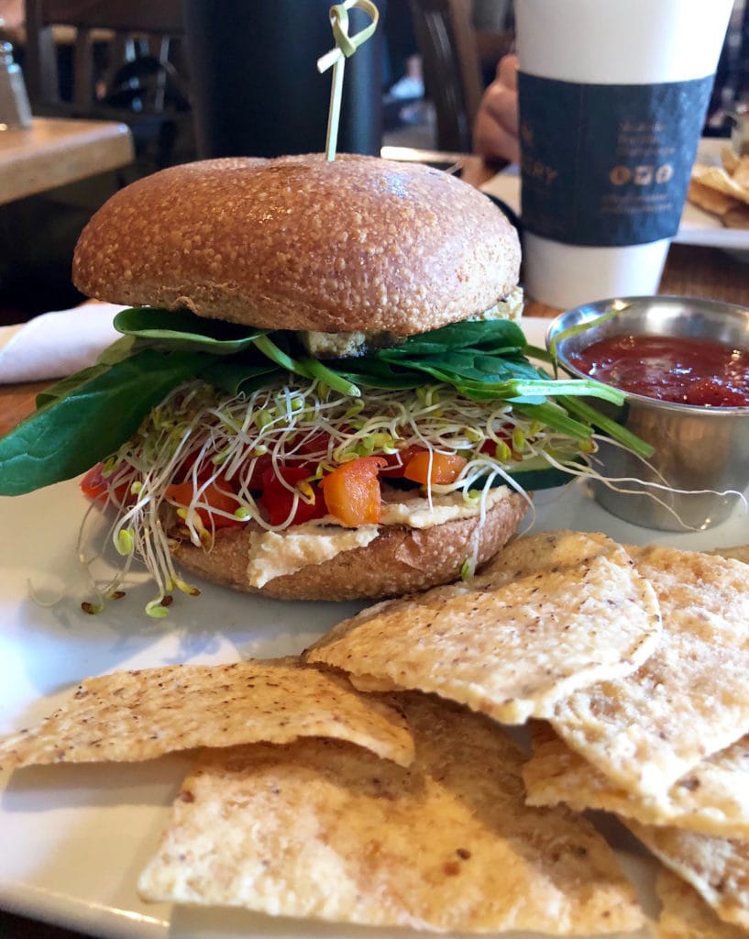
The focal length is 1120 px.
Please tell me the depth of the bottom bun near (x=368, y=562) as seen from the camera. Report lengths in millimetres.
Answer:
271 millimetres
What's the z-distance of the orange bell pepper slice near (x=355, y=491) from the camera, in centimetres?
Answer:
26.9 centimetres
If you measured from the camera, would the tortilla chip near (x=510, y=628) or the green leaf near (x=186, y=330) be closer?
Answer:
The tortilla chip
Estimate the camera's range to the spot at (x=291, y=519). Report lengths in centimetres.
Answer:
27.0 centimetres
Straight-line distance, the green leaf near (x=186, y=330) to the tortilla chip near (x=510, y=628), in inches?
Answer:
4.3 inches
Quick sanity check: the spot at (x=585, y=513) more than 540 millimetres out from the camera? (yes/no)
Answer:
No
